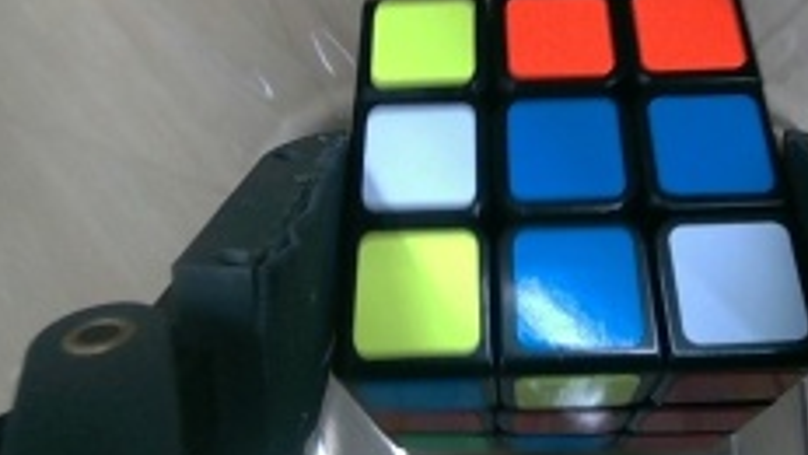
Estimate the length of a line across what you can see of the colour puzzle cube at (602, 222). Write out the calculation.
Real size ≈ 5.3 cm
Edges: (344, 222), (788, 222)
Apparent size = 788 - 344 = 444 px
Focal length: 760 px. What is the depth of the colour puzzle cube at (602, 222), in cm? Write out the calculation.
Distance from the camera = focal length · real size / apparent size = 760 · 5.3 / 444 = 9.1 cm
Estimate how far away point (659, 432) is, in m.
0.115
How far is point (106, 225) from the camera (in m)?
0.164
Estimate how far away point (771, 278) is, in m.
0.087
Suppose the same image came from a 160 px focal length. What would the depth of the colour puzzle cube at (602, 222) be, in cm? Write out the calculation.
Distance from the camera = focal length · real size / apparent size = 160 · 5.3 / 444 = 1.9 cm
